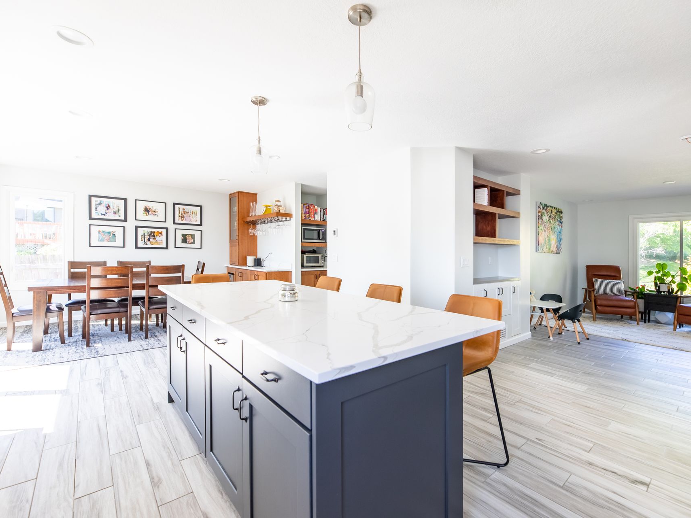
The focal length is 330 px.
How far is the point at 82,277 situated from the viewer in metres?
4.81

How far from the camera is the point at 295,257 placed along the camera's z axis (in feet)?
17.9

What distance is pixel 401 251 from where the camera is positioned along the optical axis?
3680mm

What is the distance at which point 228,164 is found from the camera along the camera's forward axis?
442 centimetres

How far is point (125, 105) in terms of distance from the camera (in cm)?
266

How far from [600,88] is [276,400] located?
282 centimetres

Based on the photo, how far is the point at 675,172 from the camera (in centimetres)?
435

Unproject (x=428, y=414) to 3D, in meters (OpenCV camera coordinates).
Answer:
(0.29, 0.55, 1.16)

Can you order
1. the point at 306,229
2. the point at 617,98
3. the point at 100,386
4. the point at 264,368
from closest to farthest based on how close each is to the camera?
the point at 264,368 < the point at 617,98 < the point at 100,386 < the point at 306,229

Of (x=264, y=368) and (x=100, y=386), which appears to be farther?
(x=100, y=386)

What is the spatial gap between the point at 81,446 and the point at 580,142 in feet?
15.5

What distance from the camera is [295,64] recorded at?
2.02 meters

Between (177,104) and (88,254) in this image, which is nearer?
(177,104)

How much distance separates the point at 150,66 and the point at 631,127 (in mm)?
3855

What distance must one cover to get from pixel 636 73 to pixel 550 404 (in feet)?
7.73

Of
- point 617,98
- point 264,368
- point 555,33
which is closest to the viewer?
point 264,368

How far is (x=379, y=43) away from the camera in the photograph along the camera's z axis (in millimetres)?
1803

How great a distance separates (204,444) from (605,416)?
266cm

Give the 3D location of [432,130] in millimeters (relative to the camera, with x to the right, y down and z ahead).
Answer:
(824, -1204, 3079)

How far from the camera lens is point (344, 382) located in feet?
3.01

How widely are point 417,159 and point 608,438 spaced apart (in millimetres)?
2869

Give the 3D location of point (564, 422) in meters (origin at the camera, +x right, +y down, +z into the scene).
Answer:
(1.50, 1.12, 2.22)

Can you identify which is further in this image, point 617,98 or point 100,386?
point 100,386
